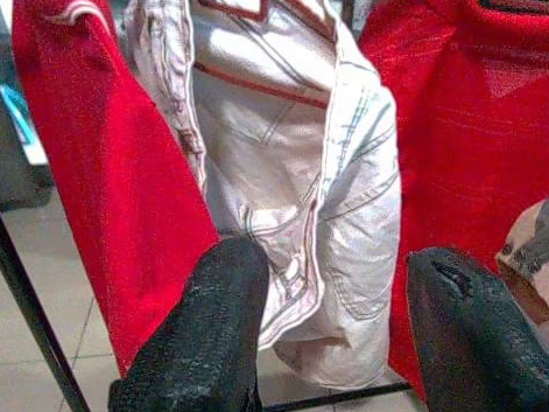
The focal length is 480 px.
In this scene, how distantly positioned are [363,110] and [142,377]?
35.5 centimetres

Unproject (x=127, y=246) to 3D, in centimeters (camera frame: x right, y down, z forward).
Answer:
(-9.7, 2.7, 32.1)

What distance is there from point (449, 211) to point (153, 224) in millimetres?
412

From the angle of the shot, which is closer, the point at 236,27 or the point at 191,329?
the point at 191,329

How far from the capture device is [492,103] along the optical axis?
525 millimetres

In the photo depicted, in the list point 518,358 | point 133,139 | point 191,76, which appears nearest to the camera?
point 518,358

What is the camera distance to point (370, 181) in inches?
16.87

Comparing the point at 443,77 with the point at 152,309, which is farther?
the point at 443,77

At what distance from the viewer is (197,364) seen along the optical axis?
0.201ft

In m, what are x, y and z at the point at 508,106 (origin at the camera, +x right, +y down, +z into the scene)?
(0.260, -0.110, 0.515)

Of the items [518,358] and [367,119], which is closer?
[518,358]

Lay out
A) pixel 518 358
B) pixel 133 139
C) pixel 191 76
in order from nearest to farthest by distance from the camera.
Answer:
pixel 518 358 → pixel 133 139 → pixel 191 76

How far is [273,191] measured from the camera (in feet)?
1.976

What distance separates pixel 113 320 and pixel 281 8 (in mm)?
292

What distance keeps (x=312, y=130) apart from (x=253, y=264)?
400 millimetres

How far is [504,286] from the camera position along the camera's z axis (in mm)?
76

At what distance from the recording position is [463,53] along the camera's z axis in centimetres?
51.8

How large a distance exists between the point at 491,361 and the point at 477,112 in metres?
0.534

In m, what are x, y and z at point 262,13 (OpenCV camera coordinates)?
(-0.010, -0.170, 0.427)

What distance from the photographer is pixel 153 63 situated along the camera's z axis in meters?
0.485

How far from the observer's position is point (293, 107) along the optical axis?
47.4cm

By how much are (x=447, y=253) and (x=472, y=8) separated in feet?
1.575

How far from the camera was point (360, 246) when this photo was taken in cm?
46.3
